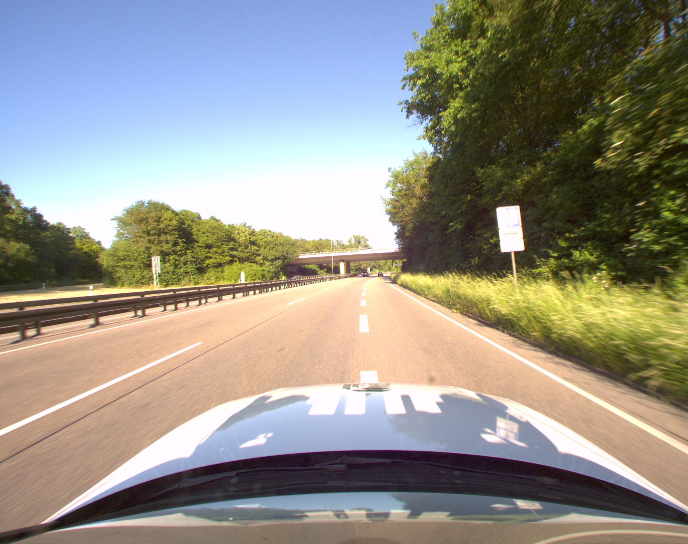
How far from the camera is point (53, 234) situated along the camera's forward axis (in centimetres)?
8454

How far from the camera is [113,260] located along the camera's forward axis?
52040 mm

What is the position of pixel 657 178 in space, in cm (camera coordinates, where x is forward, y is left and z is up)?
(686, -788, 232)

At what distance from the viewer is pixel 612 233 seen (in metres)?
8.04

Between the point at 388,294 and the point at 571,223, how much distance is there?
1093cm

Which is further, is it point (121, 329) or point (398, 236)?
point (398, 236)

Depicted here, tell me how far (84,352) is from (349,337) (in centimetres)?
527

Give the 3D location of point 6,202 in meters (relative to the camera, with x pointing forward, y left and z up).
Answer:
(67.75, 71.82, 14.73)

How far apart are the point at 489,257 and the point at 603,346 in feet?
44.5

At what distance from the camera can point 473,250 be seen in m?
19.8

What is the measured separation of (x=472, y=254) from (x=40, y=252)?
89.3 metres

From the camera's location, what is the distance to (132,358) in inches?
221

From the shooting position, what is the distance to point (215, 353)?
584 centimetres

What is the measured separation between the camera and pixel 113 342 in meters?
6.93

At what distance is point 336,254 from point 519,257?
67.1m

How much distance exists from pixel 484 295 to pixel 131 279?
60572 millimetres

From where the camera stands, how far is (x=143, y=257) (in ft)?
183

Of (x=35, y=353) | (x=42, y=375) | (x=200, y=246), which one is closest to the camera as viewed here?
(x=42, y=375)

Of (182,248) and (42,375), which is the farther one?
(182,248)

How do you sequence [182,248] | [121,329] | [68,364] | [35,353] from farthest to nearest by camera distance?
[182,248] → [121,329] → [35,353] → [68,364]

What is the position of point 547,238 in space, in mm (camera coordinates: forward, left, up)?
(10475, -7611, 1246)

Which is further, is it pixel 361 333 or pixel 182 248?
pixel 182 248

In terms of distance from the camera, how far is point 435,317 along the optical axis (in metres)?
9.67
